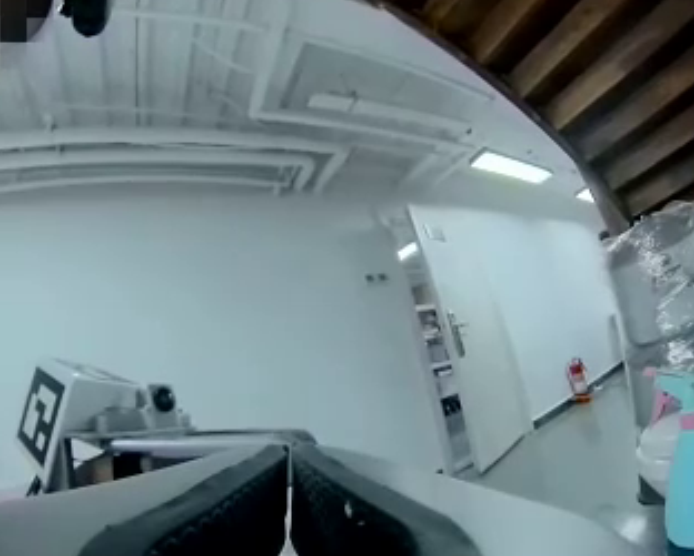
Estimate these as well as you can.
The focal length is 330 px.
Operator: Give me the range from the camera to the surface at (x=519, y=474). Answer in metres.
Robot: 1.87 metres
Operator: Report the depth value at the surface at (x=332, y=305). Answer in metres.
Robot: 2.16 metres
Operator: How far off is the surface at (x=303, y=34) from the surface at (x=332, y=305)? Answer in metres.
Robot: 1.54 metres
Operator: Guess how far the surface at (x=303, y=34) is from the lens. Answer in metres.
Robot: 1.39 metres
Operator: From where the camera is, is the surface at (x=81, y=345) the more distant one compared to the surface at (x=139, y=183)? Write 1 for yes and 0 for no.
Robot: 0
